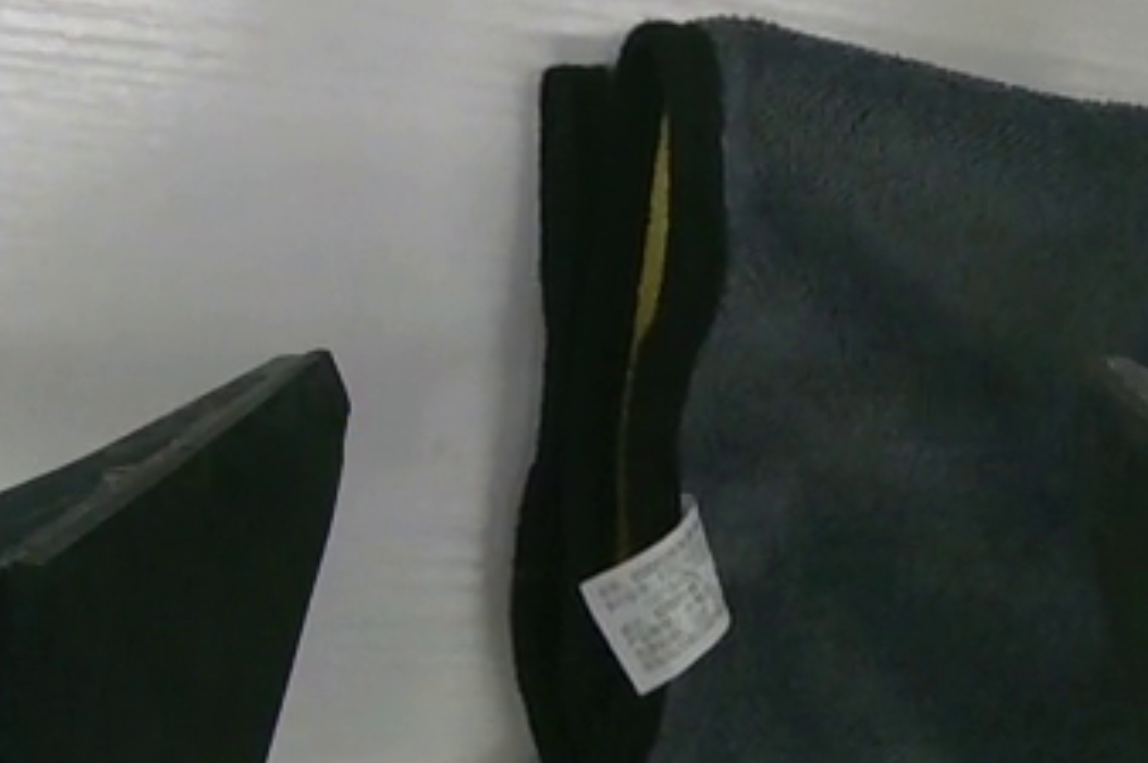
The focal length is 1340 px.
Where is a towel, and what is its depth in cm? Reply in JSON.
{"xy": [952, 424], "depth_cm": 24.8}
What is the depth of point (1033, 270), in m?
0.249
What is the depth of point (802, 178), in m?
0.227
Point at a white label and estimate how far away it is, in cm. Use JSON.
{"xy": [659, 611], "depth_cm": 21.6}
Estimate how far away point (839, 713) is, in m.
0.240
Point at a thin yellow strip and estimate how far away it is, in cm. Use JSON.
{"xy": [655, 229], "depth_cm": 21.8}
